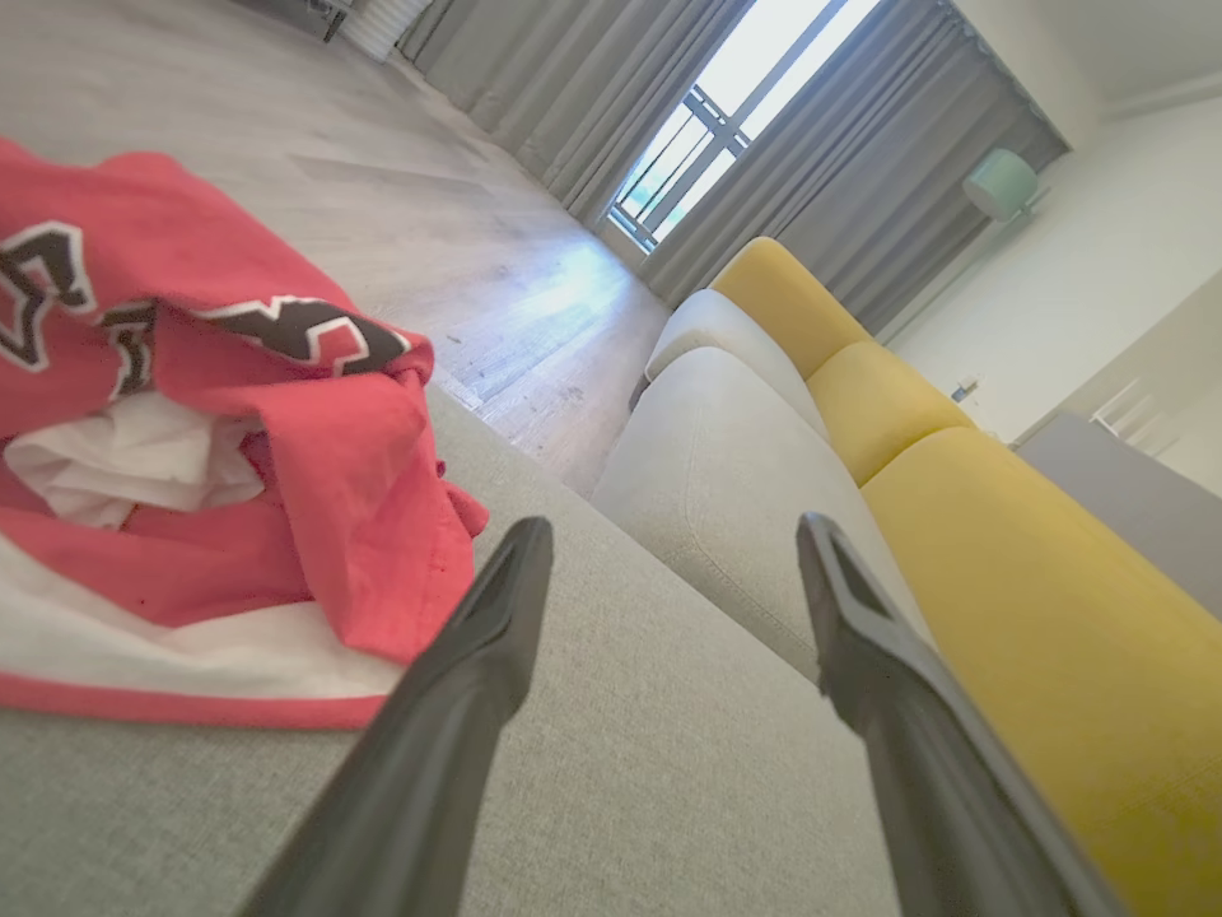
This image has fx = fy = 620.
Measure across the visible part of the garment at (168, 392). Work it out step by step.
Actual size: about 16.1 cm
Endpoints: (154, 718), (178, 166)
Apparent size = sqrt((178 - 154)^2 + (718 - 166)^2) = 553 px
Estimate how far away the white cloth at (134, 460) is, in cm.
19.1
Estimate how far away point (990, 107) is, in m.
3.121
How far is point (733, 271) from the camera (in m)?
2.737
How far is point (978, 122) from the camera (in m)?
3.148
